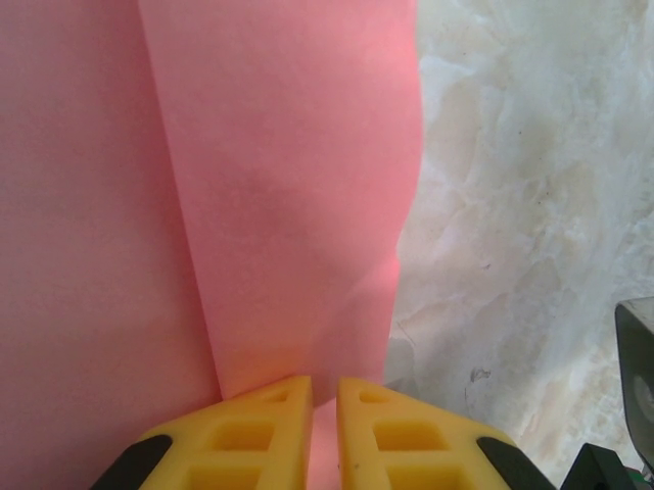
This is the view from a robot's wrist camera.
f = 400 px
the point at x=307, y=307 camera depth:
9 cm
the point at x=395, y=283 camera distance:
10 cm
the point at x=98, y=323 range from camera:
6 cm
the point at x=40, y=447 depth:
6 cm
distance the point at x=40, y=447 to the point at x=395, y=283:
8 cm
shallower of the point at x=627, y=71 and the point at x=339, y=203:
the point at x=339, y=203
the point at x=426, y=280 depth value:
11 cm
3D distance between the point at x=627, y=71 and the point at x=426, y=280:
13 cm
